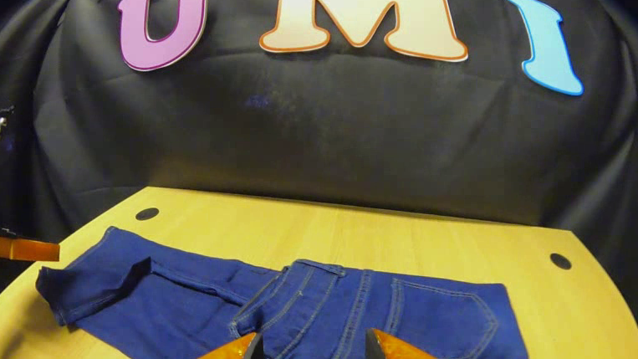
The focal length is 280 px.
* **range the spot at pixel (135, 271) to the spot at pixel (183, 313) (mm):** 118
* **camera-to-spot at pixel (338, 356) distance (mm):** 182
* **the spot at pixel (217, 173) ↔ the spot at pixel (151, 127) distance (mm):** 231
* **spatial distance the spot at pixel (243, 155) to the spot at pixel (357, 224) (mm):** 287
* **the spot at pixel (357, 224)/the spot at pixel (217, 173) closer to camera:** spot at pixel (357, 224)
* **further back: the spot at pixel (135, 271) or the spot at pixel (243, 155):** spot at pixel (243, 155)
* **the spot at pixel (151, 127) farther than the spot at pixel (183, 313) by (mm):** 319
